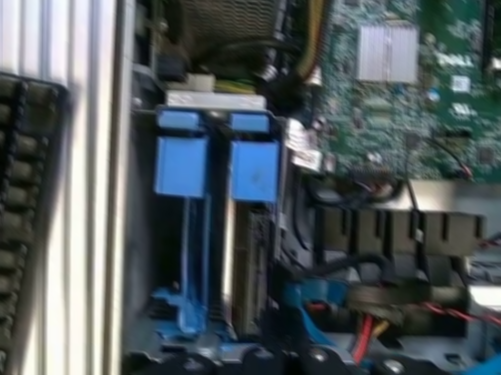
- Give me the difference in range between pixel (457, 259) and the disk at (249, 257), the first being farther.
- 0.06 metres
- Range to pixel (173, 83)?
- 0.23 metres
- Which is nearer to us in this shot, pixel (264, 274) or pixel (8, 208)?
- Pixel (264, 274)
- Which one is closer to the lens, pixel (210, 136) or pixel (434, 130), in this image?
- Pixel (210, 136)
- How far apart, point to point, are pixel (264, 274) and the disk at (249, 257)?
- 0.01 metres
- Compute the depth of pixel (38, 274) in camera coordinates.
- 0.36 metres
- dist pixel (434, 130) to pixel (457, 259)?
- 0.11 metres
